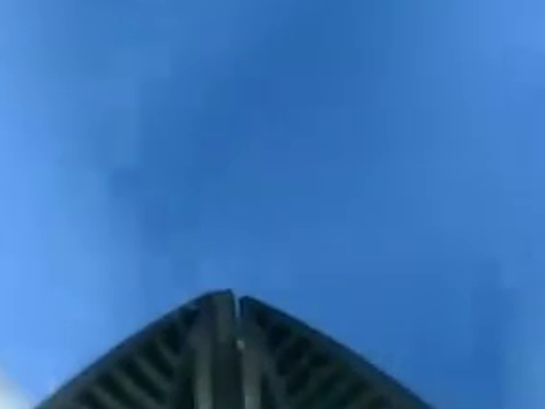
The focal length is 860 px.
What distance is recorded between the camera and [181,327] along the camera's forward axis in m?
0.12

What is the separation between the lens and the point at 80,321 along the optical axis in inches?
6.32

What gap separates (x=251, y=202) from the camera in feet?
0.49

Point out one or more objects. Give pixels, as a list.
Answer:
- blue shirt (347, 36)

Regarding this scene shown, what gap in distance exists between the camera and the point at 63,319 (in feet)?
0.53

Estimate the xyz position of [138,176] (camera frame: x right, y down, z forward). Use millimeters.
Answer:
(-24, -5, 151)

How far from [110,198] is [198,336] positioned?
40 mm

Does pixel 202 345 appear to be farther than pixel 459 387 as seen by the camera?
No

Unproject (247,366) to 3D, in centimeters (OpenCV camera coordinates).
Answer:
(-0.3, 2.3, 12.2)

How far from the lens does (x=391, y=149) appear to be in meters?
0.14

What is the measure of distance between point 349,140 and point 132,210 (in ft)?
0.13

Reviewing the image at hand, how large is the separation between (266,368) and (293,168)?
4.2 cm

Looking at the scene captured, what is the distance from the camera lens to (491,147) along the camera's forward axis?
0.14m

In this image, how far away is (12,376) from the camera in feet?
0.55

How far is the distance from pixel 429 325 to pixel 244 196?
4.1 cm

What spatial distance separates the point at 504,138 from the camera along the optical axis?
0.461 ft
